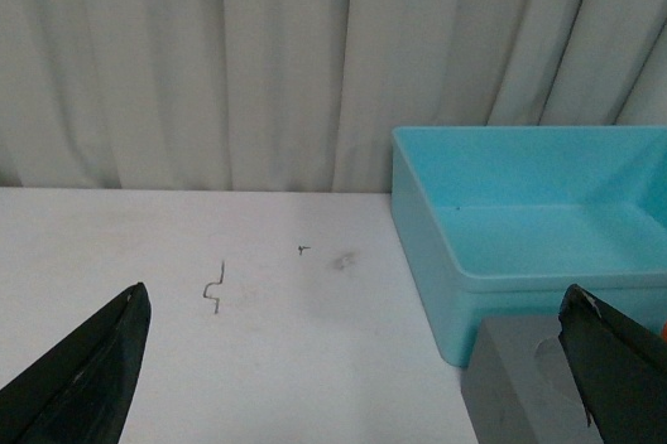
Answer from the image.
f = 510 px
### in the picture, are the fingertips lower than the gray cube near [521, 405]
No.

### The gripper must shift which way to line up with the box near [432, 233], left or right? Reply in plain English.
To reach the box near [432, 233], the hand has to go right.

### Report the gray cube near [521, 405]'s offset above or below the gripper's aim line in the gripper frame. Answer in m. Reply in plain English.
The TCP, moving up or down in the tool frame to center on the gray cube near [521, 405], needs to go 0.182m down.

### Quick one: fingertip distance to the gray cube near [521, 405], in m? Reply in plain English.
Straight-line range from the fingertips to the gray cube near [521, 405]: 0.241m.

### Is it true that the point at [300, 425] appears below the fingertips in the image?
Yes.

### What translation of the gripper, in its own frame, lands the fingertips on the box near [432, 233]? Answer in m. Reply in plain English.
Measured from the fingertips in the gripper's own frame, the box near [432, 233] lies 0.100m right, 0.169m down and 0.255m forward.

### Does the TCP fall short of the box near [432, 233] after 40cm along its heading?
no

